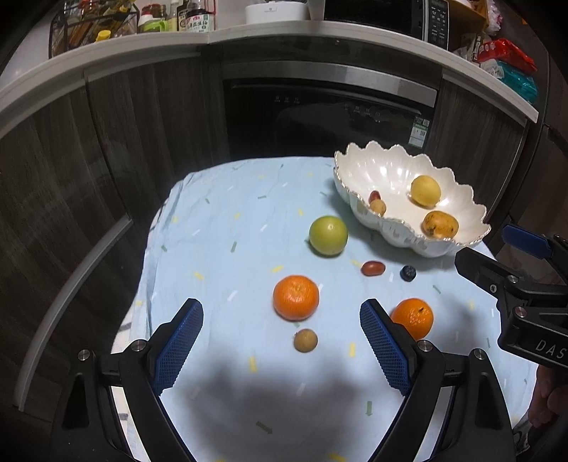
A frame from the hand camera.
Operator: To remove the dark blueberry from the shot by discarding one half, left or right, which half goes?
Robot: Right
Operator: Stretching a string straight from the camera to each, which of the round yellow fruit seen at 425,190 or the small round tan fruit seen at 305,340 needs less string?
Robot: The small round tan fruit
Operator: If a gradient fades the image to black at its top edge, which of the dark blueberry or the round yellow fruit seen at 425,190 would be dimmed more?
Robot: The round yellow fruit
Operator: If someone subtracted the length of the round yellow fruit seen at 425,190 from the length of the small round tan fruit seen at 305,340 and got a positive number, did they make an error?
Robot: Yes
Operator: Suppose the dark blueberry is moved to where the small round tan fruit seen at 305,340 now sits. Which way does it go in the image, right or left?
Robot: Left
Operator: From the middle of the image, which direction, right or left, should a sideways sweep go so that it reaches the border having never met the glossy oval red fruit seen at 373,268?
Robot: Left
